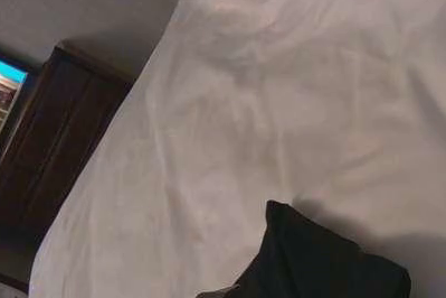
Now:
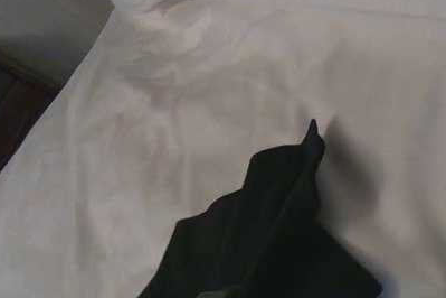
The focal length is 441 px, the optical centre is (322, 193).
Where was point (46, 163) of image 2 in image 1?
[131, 150]
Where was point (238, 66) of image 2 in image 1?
[325, 37]
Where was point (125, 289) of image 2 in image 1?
[226, 269]
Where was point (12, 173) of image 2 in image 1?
[99, 161]
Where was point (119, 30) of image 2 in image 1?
[188, 17]
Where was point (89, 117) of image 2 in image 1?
[172, 102]
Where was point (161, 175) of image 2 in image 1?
[253, 154]
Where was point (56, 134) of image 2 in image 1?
[138, 123]
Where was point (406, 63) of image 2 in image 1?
out of view
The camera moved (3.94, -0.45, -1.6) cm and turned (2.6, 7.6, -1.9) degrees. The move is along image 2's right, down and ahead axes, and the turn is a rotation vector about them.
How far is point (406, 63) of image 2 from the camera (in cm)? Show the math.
Match in image 1: out of view, so can't triangulate
Depth by eye ~ 27.2 cm
